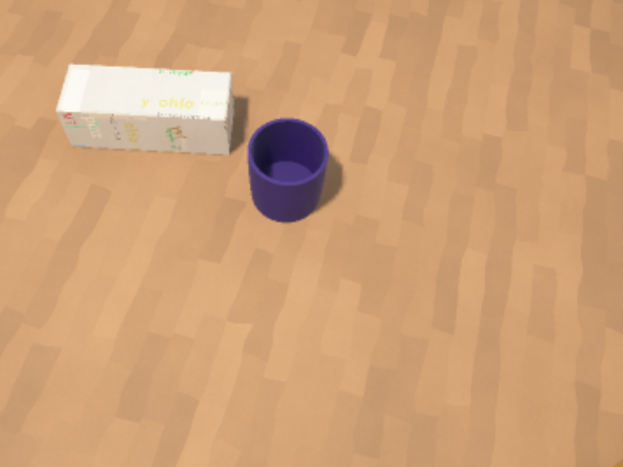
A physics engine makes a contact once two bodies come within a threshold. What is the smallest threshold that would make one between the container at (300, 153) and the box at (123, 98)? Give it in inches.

roughly 0.6 in

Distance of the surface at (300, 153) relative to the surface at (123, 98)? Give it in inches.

roughly 3.0 in

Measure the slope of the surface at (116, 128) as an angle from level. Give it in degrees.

roughly 90 deg

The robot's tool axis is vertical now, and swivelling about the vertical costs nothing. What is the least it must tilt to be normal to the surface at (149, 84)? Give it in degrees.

roughly 0 deg

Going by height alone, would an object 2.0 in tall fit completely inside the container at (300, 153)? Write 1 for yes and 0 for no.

0

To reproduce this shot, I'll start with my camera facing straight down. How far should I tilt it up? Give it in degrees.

roughly 27 deg

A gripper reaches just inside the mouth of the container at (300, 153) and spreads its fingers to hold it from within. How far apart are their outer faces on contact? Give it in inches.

roughly 1.1 in

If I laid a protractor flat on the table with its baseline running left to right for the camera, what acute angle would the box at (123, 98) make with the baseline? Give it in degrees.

roughly 2 deg

